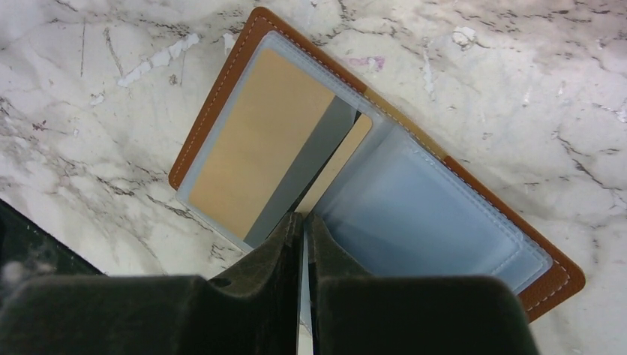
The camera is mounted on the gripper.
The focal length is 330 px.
depth to the point at [360, 85]: 135 millimeters
the point at [91, 164] z distance from camera: 202 millimeters
sensor-to-point at [361, 28] distance: 131 millimeters
true distance the point at [577, 256] to the point at [571, 233]: 10 millimeters
